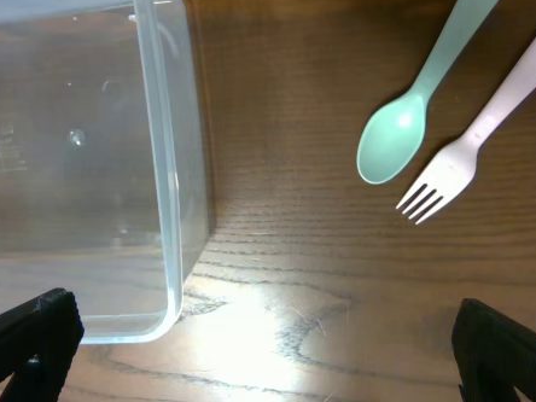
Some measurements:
### The pink fork seen at (494, 111) sits toward which compass direction, east or west, if this photo was taken with the camera level and looking south?
west

### Shifting my gaze from the mint spoon seen at (408, 124) to the pink fork seen at (494, 111) in this shot, do my eyes move right or left?
right

### If the image gets a direction arrow showing which way the mint spoon seen at (408, 124) must move to reach the gripper, does it point right or left?
left

